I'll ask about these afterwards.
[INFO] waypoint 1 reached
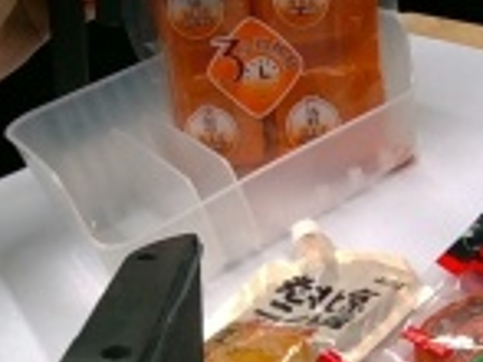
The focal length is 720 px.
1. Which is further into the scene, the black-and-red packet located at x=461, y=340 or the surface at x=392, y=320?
the surface at x=392, y=320
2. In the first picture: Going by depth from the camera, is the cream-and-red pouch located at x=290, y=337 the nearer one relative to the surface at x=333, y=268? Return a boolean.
true
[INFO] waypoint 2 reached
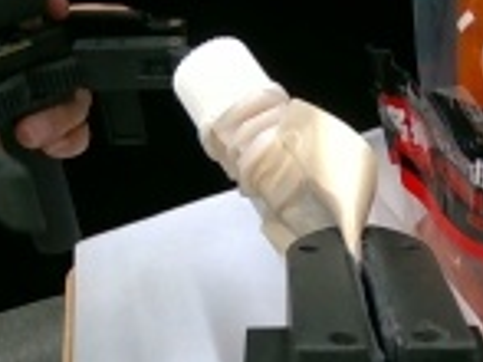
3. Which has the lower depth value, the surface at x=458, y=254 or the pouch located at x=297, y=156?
the pouch located at x=297, y=156
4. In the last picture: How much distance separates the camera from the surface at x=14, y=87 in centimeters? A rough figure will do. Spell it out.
thirty centimetres
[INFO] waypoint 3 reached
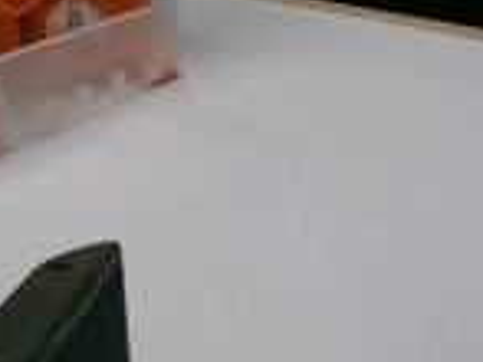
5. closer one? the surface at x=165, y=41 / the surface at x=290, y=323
the surface at x=290, y=323
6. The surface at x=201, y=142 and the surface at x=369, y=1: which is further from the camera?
the surface at x=369, y=1
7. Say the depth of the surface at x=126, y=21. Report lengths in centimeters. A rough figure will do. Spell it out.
forty-three centimetres
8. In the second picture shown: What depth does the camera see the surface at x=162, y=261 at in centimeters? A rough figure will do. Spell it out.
fifty centimetres
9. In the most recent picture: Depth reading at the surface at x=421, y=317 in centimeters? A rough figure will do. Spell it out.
twenty-five centimetres
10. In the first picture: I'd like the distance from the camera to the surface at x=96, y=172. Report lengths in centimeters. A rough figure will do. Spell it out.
fifty centimetres
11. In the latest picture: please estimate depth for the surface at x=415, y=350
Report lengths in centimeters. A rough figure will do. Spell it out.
twenty-four centimetres
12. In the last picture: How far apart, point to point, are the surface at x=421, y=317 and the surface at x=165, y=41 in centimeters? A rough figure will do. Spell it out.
twenty-eight centimetres
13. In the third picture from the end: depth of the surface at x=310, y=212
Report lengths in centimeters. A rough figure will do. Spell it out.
forty-four centimetres
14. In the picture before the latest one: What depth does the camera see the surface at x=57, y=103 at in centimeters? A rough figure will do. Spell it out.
thirty-three centimetres
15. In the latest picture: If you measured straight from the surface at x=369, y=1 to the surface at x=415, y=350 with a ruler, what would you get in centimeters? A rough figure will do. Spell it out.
one hundred sixty-five centimetres
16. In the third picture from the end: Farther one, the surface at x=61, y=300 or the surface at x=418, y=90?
the surface at x=418, y=90
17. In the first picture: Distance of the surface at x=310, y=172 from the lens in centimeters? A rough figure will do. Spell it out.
forty-two centimetres
